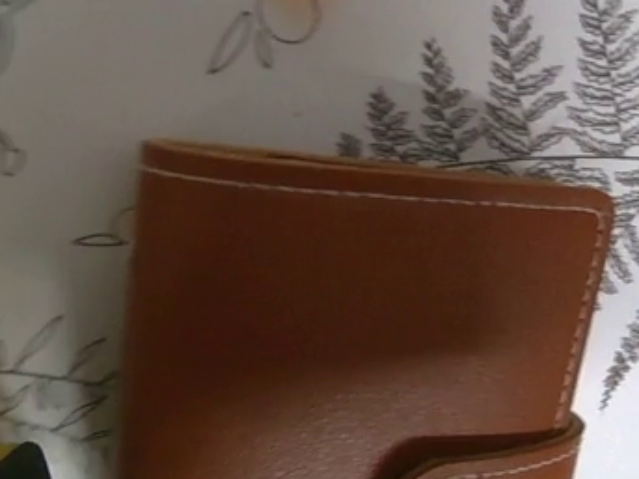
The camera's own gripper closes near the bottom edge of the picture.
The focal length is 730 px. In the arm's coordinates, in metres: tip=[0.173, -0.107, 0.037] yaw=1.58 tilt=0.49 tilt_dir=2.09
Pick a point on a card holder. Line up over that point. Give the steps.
Card holder: at (351, 375)
Spot straight below the gripper: (335, 454)
Gap right in the image ≈ 0.002 m
Gap up in the image ≈ 0.011 m
Image right, in the arm's axes = (cos(yaw), sin(yaw)) = (cos(1.58), sin(1.58)) = (-0.009, 1.000)
Image up, in the arm's axes = (-sin(yaw), cos(yaw)) = (-1.000, -0.009)
Move = gap right × image right + gap up × image up = 0.002 × (-0.009, 1.000) + 0.011 × (-1.000, -0.009) = (-0.011, 0.002) m
Target = tip + move = (0.173, -0.107) + (-0.011, 0.002) = (0.162, -0.105) m
Distance to move = √((-0.011)² + 0.002²) = 0.011 m
Lined up to begin with (within 0.02 m)? 0.011 < 0.02, so yes
